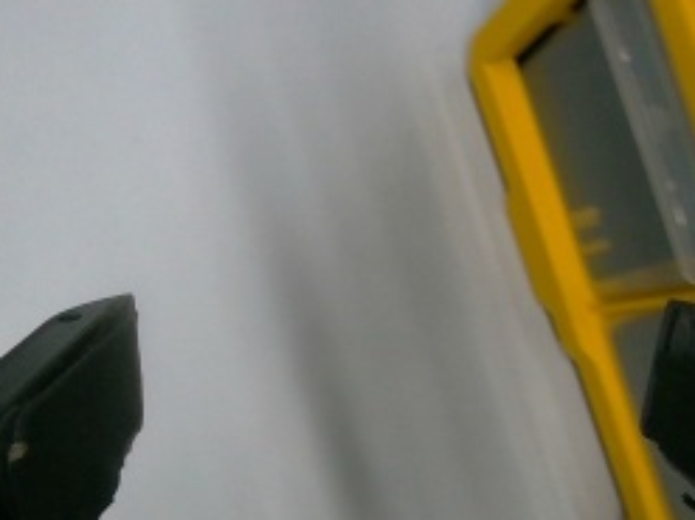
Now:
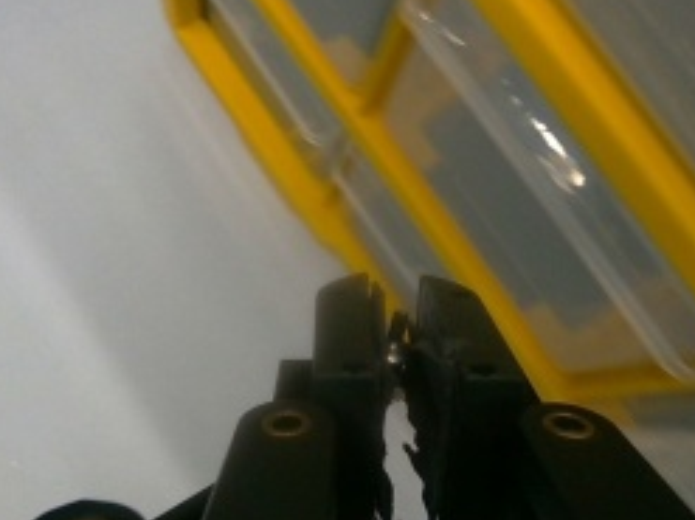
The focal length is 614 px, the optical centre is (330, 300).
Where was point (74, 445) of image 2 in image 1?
[252, 500]
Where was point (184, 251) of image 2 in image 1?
[415, 309]
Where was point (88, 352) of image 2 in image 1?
[290, 397]
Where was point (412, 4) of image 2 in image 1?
out of view
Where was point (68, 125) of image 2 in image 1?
[326, 128]
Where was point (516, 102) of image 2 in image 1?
out of view
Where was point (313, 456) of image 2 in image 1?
on the gripper
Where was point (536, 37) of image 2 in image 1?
out of view
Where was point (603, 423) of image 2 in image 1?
on the gripper
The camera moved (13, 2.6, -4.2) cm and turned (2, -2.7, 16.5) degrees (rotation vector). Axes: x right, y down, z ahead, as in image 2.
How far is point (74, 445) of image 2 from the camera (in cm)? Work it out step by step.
In image 1: (252, 500)
Lens distortion: small
With the camera's turn undone = (252, 500) rotated by (-2, 2.7, -16.5) degrees = (344, 533)
Shift in x = 344 - 74 = 270 px
Pixels from centre = 344 - 330 = 14 px
Depth = (focal length * move right - pixels from centre * move ahead) / shift = (614 * 13 - 14 * (-4.2)) / 270 = (7982 - (-58.8)) / 270 = 8040.8 / 270 = 29.8 cm
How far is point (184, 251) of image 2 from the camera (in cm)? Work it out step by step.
In image 1: (415, 309)
Lens distortion: small
With the camera's turn undone = (415, 309) rotated by (-2, 2.7, -16.5) degrees = (446, 301)
Shift in x = 446 - 184 = 262 px
Pixels from centre = 446 - 330 = 116 px
Depth = (focal length * move right - pixels from centre * move ahead) / shift = (614 * 13 - 116 * (-4.2)) / 262 = (7982 - (-487.2)) / 262 = 8469.2 / 262 = 32.3 cm
